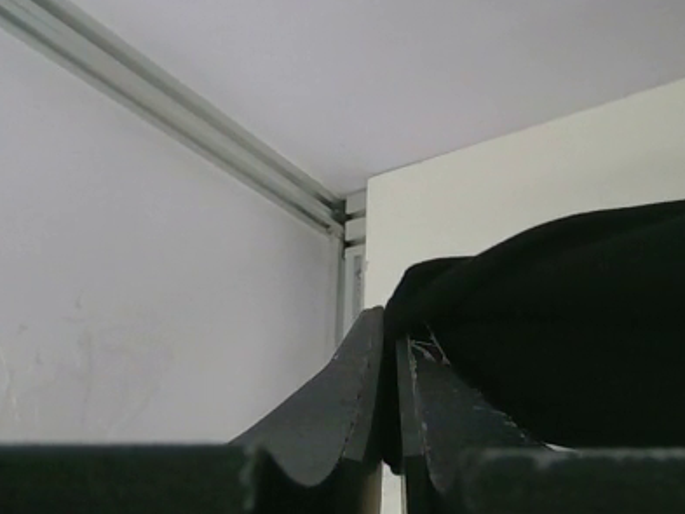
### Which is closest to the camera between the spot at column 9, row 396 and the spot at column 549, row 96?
spot at column 9, row 396

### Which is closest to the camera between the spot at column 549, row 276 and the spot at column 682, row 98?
spot at column 549, row 276

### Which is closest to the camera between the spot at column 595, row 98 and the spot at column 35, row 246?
spot at column 35, row 246

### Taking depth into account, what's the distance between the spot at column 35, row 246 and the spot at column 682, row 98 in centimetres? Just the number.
47.2

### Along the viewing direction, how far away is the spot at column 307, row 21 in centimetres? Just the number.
48.2

